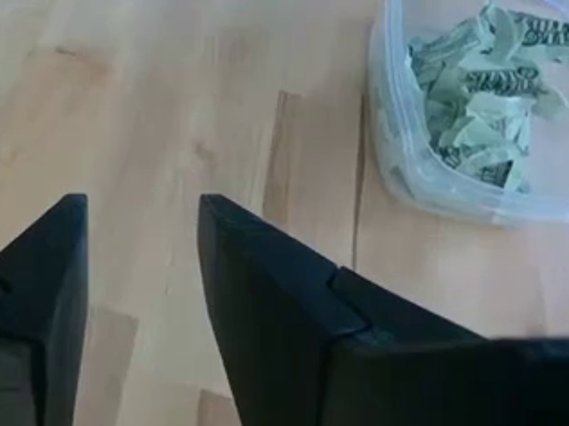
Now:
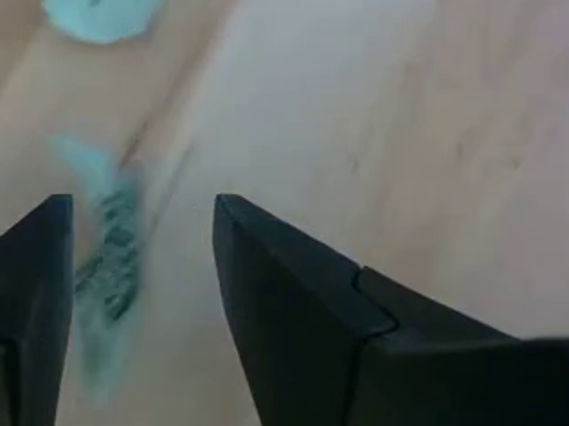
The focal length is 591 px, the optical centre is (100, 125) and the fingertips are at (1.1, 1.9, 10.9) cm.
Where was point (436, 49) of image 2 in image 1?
[5, 115]
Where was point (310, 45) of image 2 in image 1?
out of view
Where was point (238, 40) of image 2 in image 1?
out of view
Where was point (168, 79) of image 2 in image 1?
out of view
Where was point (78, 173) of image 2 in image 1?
out of view
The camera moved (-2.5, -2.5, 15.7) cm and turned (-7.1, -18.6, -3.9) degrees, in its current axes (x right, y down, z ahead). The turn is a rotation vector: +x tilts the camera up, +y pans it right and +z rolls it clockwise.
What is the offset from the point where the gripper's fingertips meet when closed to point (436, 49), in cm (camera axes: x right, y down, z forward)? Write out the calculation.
Same point in image 1: (5, 115)
Lens distortion: small
With the camera's turn undone = (5, 115) rotated by (7.1, 18.6, 3.9) degrees = (202, 41)
Shift in x = 202 - 436 = -234 px
Pixels from centre = 202 - 100 = 102 px
Depth = (focal length * move right - pixels from centre * move ahead) / shift = (591 * (-2.5) - 102 * 15.7) / (-234) = (-1477.5 - 1601.4) / (-234) = -3078.9 / (-234) = 13.2 cm
Right of the camera = (x - centre x) * depth / focal length = (436 - 100) * 13.2 / 591 = 7.5 cm
Down from the camera = (y - centre y) * depth / focal length = (49 - 125) * 13.2 / 591 = -1.7 cm
From the fingertips = (right, down, depth) - fingertips = (7.5, -1.7, 13.2) - (1.1, 1.9, 10.9) = (6.4, -3.6, 2.3) cm
If I closed now, would that point be between the fingertips? no
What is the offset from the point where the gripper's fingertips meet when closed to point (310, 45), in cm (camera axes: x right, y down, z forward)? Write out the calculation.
Same point in image 1: out of view, so can't triangulate
Depth by eye ~ 13.6 cm
Right of the camera = (x - centre x) * depth / focal length = (310 - 100) * 13.6 / 591 = 4.8 cm
Down from the camera = (y - centre y) * depth / focal length = (45 - 125) * 13.6 / 591 = -1.8 cm
From the fingertips = (right, down, depth) - fingertips = (4.8, -1.8, 13.6) - (1.1, 1.9, 10.9) = (3.7, -3.7, 2.7) cm
If I closed now, would that point be between the fingertips? no
